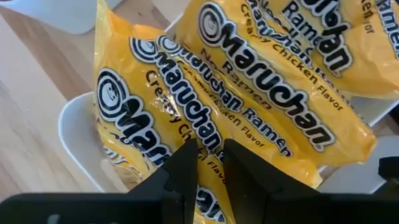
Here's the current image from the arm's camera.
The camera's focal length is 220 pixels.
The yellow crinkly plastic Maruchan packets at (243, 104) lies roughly 2.7 cm from the fingertips.
